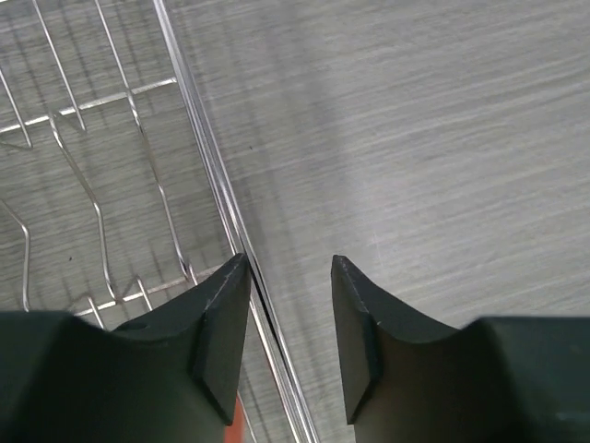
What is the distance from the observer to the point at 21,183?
0.217 metres

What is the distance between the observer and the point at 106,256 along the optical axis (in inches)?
8.97

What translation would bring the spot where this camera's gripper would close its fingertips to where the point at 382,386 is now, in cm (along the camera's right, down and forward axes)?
(1.8, 1.0, -8.7)

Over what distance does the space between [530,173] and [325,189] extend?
0.146 meters

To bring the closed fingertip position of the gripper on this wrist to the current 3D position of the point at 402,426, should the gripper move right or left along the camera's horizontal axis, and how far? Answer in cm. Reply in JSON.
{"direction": "right", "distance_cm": 2.1}

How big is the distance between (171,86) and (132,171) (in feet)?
0.189

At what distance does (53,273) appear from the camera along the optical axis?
226mm

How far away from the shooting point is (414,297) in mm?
253

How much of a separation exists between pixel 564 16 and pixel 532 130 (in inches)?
3.02

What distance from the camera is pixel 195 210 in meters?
0.231

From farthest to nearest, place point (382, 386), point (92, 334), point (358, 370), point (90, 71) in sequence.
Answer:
point (90, 71), point (358, 370), point (382, 386), point (92, 334)

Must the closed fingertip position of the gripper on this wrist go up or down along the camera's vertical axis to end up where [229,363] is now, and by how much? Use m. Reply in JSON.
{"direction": "down", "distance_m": 0.022}

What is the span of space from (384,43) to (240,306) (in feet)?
0.643

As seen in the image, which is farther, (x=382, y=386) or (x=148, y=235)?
(x=148, y=235)

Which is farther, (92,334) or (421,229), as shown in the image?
(421,229)

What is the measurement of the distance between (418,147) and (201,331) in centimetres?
20.7

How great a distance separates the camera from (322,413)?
256 millimetres

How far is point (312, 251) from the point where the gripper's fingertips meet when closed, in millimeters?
94

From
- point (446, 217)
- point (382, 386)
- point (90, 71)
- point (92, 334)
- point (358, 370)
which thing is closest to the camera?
point (92, 334)

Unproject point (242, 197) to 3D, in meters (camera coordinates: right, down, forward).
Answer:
(-0.034, -0.015, 0.233)

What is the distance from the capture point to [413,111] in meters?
0.238

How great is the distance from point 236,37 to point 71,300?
19.6cm

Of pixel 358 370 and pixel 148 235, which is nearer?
pixel 358 370

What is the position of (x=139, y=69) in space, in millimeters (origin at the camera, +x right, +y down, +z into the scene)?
(-95, -92, 217)

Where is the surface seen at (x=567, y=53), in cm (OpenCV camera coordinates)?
(18.4, -11.4, 24.3)

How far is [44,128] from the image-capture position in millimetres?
215

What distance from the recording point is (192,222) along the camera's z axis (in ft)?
0.758
